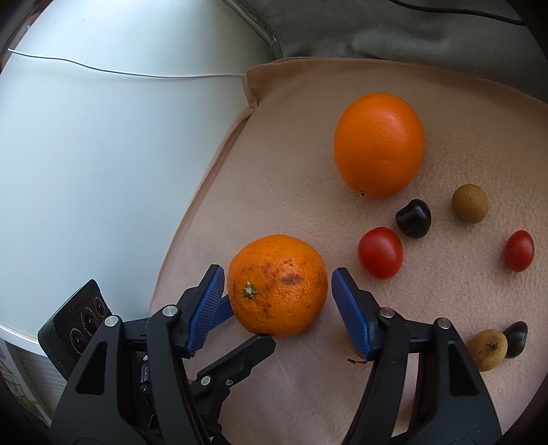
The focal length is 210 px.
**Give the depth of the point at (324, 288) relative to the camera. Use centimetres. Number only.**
12.5

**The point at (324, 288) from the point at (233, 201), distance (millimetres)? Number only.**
153

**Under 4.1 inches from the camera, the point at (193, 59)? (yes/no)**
no

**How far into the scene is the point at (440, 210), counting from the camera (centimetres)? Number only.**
11.3

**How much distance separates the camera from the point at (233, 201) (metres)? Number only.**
0.239

